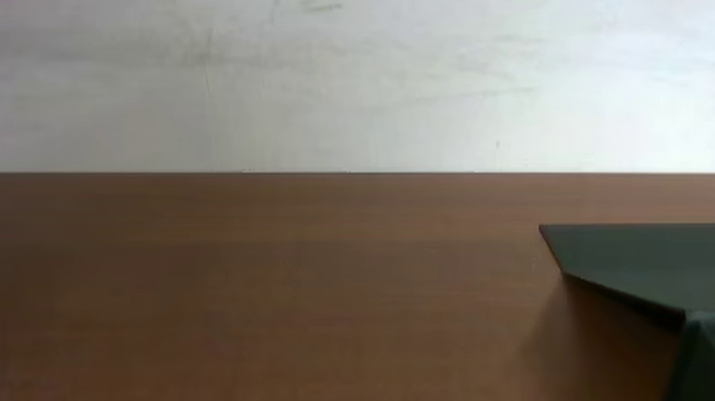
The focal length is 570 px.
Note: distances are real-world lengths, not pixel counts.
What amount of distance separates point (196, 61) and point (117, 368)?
33.2 centimetres

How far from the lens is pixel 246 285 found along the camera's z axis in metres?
0.453

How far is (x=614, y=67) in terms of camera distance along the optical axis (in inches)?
22.93

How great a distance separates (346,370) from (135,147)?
0.393m

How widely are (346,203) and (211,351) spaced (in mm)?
234

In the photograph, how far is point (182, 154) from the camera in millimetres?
641

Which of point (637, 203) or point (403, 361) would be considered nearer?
point (403, 361)

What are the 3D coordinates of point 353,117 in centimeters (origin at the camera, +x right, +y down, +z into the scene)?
(-0.2, -8.7, 61.8)

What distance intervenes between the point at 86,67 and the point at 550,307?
49.6 centimetres

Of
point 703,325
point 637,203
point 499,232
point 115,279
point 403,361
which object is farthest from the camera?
point 637,203

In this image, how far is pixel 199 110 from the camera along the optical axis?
61.9 centimetres

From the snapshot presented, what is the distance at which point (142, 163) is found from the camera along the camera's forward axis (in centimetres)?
64.6

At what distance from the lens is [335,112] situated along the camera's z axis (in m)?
0.617

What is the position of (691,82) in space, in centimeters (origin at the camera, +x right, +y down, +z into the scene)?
(36.3, -13.0, 58.5)

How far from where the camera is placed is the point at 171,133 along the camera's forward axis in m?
0.631

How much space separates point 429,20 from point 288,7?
0.137m

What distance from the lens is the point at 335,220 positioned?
0.547 meters

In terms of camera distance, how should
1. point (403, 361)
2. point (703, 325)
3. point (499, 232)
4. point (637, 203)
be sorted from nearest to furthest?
point (703, 325) → point (403, 361) → point (499, 232) → point (637, 203)

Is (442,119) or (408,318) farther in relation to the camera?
(442,119)

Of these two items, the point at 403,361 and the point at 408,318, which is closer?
the point at 403,361

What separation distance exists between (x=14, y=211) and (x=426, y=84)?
411 mm

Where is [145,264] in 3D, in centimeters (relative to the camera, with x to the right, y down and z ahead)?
(-17.0, 5.3, 48.2)

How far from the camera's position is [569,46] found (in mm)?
576
